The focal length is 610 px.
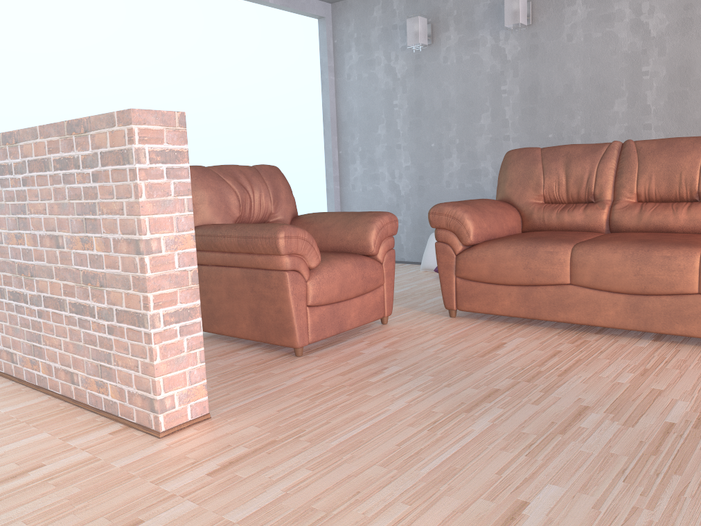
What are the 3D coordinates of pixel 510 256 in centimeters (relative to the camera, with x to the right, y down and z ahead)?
(83, -3, 319)

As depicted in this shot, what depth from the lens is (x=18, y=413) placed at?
7.55 feet

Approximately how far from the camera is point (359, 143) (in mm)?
5892

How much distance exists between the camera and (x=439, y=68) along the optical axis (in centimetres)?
525

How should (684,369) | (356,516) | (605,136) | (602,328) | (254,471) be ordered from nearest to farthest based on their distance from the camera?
(356,516)
(254,471)
(684,369)
(602,328)
(605,136)

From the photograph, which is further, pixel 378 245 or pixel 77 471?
pixel 378 245

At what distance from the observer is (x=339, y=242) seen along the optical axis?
11.0ft

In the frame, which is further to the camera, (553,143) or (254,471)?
(553,143)

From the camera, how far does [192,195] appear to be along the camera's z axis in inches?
125

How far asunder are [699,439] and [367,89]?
4.55m

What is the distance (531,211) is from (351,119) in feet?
8.67

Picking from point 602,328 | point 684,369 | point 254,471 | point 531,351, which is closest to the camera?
point 254,471

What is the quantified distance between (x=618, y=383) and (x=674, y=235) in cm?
113

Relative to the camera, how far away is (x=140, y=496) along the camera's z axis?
1644 millimetres

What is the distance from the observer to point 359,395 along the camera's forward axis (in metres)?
2.33

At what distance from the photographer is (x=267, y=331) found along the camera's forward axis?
9.58ft

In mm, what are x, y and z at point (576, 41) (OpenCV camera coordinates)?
(1667, -1629, 4525)

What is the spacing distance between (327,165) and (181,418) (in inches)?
168

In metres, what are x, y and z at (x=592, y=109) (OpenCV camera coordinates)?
(1.78, -1.13, 4.52)

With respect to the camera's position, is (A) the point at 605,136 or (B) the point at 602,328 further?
(A) the point at 605,136

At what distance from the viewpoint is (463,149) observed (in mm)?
5212

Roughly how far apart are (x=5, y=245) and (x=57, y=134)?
27.1 inches

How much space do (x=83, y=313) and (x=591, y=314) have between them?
227cm
